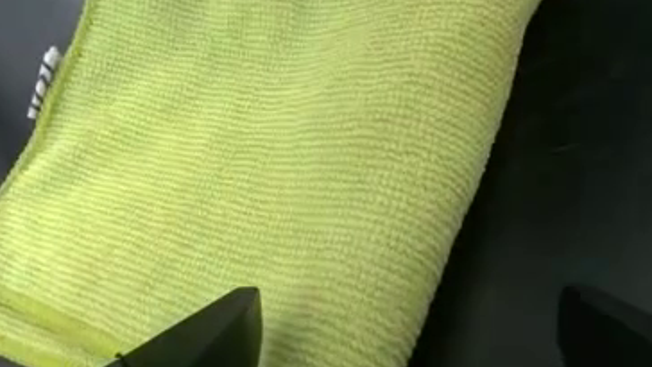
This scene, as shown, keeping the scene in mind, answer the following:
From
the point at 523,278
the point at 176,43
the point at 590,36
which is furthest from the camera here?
the point at 176,43

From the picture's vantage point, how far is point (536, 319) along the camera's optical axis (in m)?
0.107

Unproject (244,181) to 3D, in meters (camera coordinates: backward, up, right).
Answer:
(-0.147, 0.000, -0.020)

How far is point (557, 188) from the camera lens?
0.118 metres

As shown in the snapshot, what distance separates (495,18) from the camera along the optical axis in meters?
0.130

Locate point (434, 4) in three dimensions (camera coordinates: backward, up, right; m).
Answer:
(-0.139, 0.042, 0.026)

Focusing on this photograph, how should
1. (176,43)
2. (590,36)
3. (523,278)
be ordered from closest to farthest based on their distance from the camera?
(523,278)
(590,36)
(176,43)

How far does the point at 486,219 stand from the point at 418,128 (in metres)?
0.024

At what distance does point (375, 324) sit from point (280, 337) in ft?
0.067

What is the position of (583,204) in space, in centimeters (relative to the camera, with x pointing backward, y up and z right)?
(-11.4, -0.4, 5.2)

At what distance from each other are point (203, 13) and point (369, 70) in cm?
7.5

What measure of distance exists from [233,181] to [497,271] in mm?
69

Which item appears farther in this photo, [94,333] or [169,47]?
[169,47]

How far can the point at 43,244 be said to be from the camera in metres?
0.165

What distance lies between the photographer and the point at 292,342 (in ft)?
0.374

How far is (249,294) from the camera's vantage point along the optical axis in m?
0.101

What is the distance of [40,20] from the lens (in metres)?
0.250

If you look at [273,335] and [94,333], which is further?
[94,333]

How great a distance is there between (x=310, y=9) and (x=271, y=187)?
5.8 cm

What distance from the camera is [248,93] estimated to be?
165mm

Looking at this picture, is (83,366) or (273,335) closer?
(273,335)

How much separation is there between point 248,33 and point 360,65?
49mm

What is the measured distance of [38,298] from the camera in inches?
6.09
